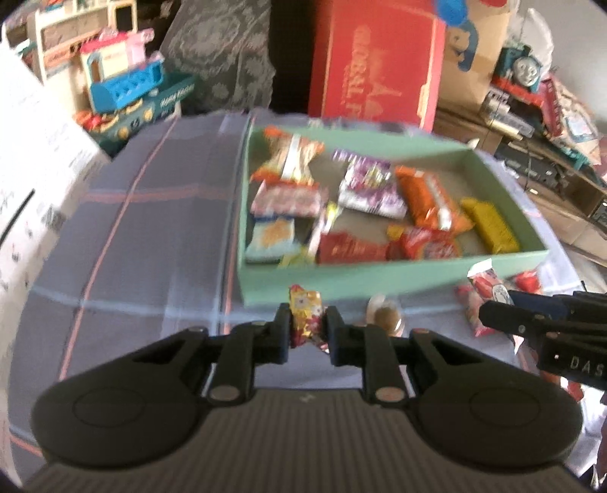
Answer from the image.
Pick the farther one: the spot at pixel <248, 291> or the spot at pixel <316, 120>. spot at pixel <316, 120>
Where along the depth axis is the small floral foil candy at <305, 320>, counting from the camera in metres? Roughly is fine. Number only. 0.13
The spot at pixel <435, 130> vs the spot at pixel <72, 246>, which is nearer the lens? spot at pixel <72, 246>
How far is the spot at pixel <128, 61> from where the picture was taken in metres? Roughly is fine. Number only. 0.63
distance camera the spot at pixel <270, 76>
In metres, please. Roughly is fine. Number only. 0.84
From the camera, how far is the spot at pixel <291, 145> in metres? Roughly is fine. Number only. 0.33
